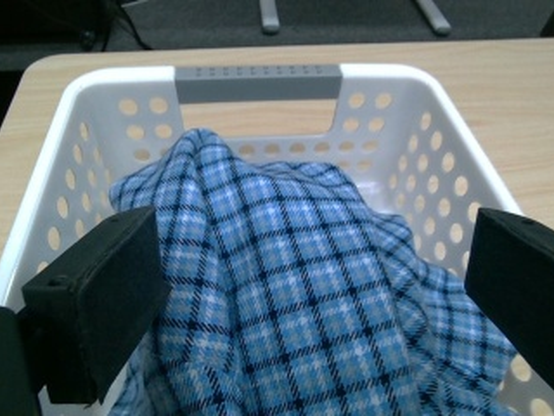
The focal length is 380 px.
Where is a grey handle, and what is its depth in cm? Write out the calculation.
Pixel: (212, 84)
Edges: (177, 86), (340, 80)
Apparent size = √((340 - 177)² + (86 - 80)²) = 163 px
Actual size ≈ 7.8 cm
Depth = focal length × actual size / apparent size = 380 × 7.8 / 163 = 18.2 cm
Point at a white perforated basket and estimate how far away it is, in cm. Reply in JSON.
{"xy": [399, 141], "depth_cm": 20.7}
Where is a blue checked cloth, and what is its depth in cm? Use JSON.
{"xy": [314, 325], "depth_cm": 9.5}
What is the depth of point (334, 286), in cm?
9.9
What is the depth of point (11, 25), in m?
1.33
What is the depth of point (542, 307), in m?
0.07
